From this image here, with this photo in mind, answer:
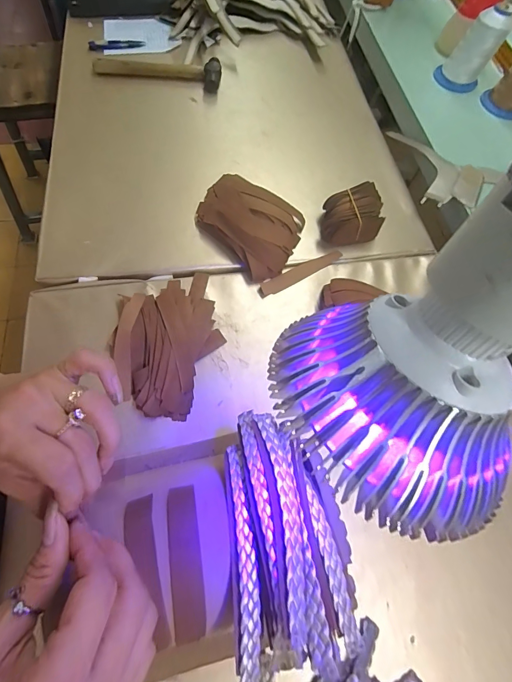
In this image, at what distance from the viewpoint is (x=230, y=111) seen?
0.526 metres

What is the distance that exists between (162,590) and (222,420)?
155 mm

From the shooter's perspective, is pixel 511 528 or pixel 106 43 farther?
pixel 106 43

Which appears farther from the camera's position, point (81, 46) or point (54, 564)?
point (81, 46)

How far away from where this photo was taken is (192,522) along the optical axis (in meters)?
0.270

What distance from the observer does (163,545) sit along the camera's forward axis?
0.889 ft

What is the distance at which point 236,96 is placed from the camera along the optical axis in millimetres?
539

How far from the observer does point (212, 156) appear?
0.492 meters

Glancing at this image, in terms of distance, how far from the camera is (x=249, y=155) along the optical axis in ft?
1.667

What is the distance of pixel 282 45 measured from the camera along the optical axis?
0.588 m

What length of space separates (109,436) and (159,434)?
160 millimetres

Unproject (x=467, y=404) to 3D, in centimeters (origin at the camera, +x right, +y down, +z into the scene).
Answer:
(5.8, 1.6, 12.0)

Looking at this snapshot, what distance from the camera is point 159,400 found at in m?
0.371

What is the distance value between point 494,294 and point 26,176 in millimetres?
1508

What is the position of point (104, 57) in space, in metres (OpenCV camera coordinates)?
(-0.265, -0.494, 0.514)

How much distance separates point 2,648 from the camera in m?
0.175

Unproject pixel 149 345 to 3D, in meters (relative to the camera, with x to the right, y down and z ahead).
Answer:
(-0.121, 0.001, 0.384)

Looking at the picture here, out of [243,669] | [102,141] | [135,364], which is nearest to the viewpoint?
[243,669]

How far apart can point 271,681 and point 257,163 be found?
555mm

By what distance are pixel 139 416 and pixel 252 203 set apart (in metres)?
0.292

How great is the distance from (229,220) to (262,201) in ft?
0.180

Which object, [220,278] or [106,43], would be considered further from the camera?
[106,43]

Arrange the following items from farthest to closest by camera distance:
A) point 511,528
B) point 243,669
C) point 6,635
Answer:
point 511,528, point 243,669, point 6,635
